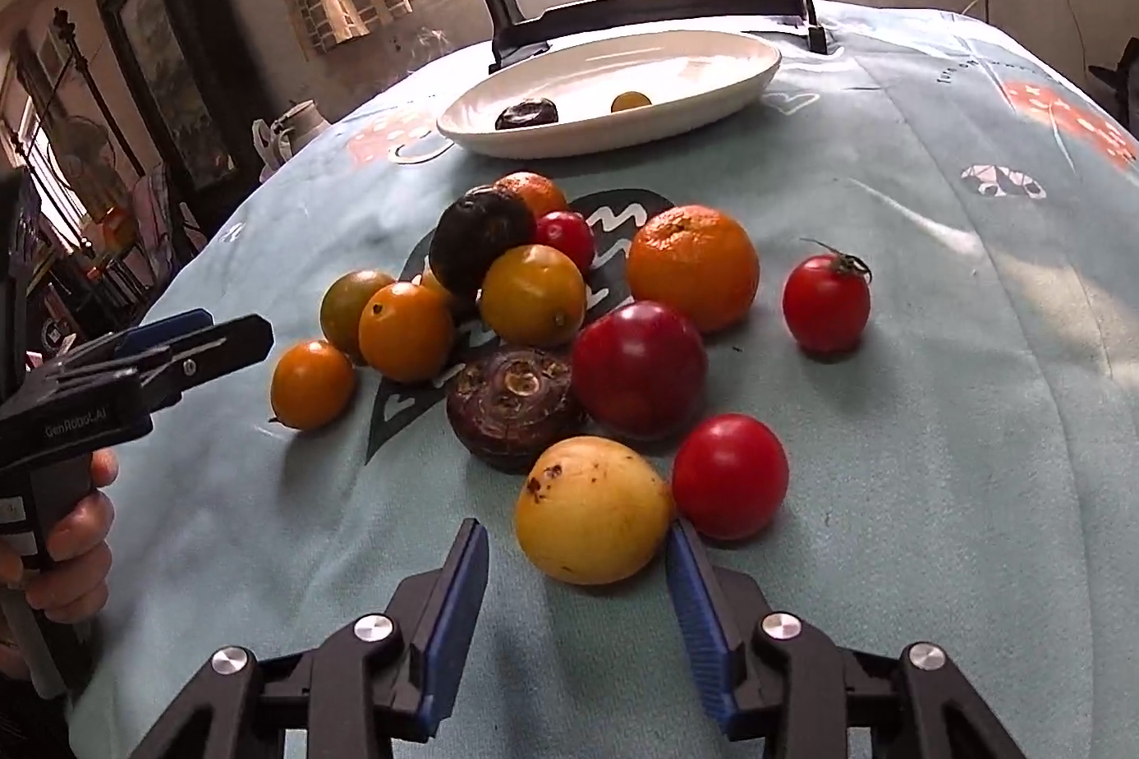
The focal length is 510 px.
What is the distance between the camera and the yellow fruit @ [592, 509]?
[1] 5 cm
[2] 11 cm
[2] 11 cm
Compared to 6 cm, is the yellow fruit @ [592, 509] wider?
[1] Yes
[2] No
[2] No
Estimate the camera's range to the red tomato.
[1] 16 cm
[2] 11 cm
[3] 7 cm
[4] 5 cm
[2] 11 cm
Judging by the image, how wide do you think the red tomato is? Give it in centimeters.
3 cm
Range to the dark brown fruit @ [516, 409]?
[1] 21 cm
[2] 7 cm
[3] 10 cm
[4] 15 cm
[4] 15 cm
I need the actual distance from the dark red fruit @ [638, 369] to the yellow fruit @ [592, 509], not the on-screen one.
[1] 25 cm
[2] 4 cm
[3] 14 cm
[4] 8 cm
[2] 4 cm
